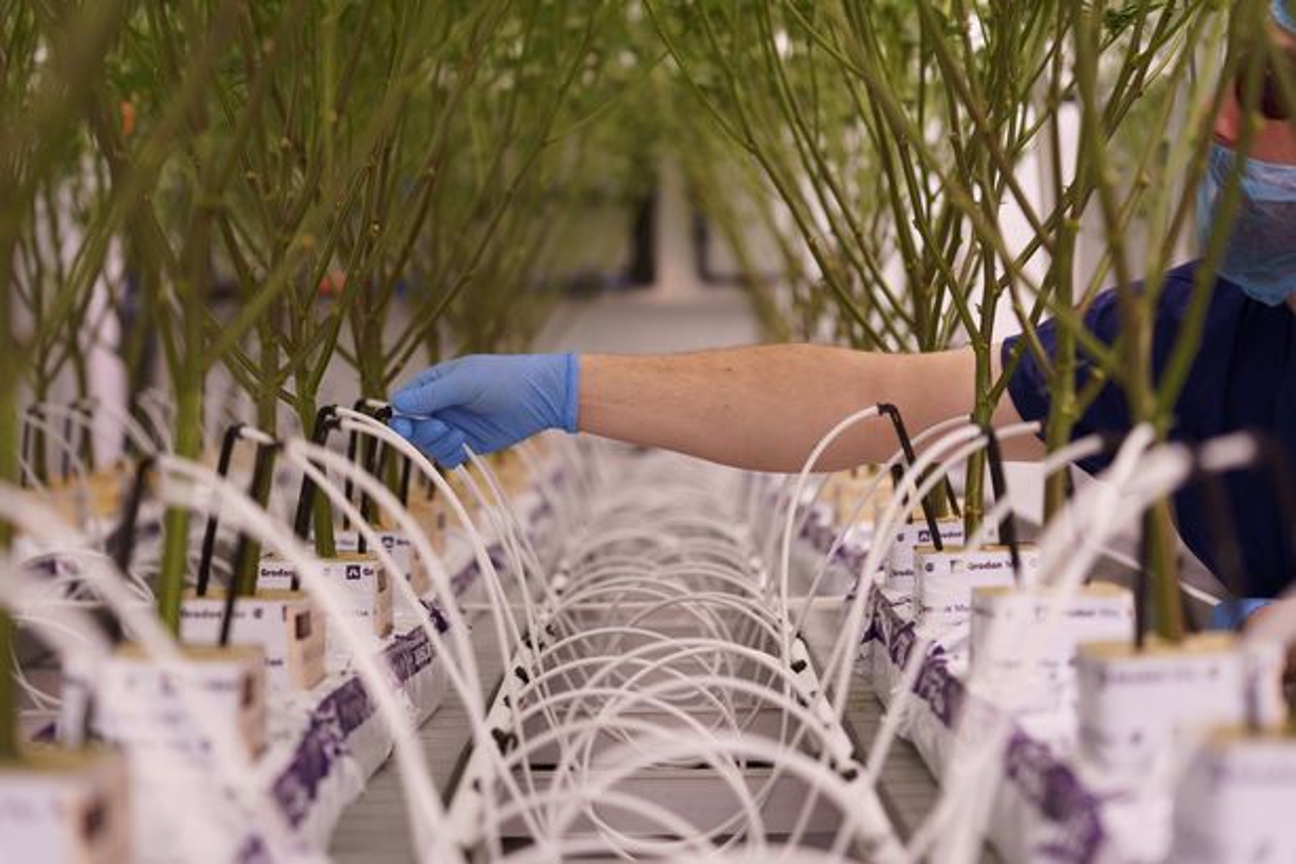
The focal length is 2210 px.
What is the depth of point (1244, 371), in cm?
186.0
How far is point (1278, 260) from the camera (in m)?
1.677
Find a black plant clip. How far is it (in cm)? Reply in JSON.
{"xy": [909, 462], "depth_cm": 164.3}
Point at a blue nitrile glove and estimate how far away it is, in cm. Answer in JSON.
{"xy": [485, 403], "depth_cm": 186.4}
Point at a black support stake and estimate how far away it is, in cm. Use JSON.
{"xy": [306, 483], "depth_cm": 144.6}
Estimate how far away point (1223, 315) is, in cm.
187.4
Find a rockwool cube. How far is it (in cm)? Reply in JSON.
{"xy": [264, 631], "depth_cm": 135.2}
